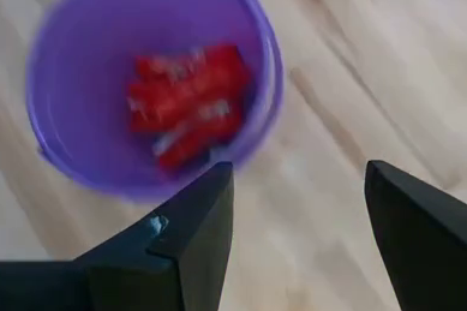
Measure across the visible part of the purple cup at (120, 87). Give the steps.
Actual span ≈ 14.6 cm
Edges: (31, 125), (269, 25)
Span in the image = sqrt((269 - 31)^2 + (125 - 25)^2) = 258 px
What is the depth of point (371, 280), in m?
0.30
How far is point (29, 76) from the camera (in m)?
0.23
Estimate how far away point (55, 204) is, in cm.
33.3
